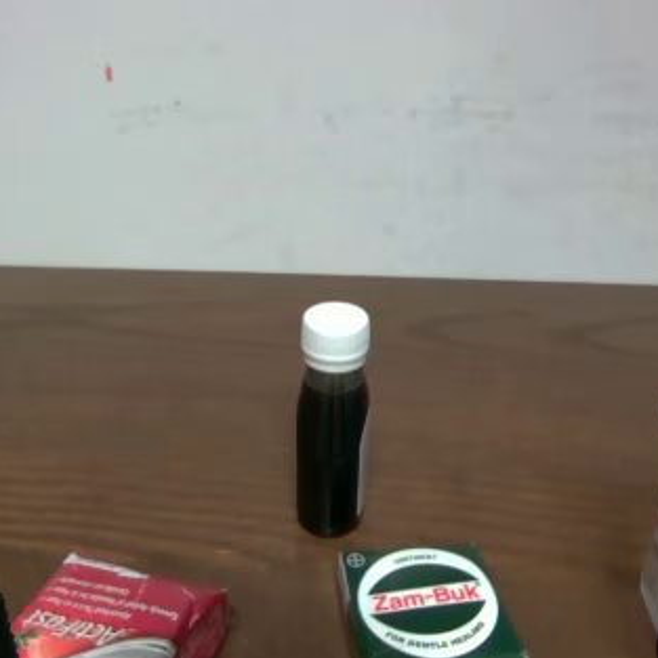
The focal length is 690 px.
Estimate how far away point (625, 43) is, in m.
0.506
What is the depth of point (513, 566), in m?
0.329
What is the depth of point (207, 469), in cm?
38.9
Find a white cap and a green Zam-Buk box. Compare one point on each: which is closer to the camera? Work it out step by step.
White cap: pixel (337, 324), depth: about 29.1 cm
Green Zam-Buk box: pixel (438, 650), depth: about 25.8 cm
Compare the depths: 25.8 < 29.1
Answer: green Zam-Buk box
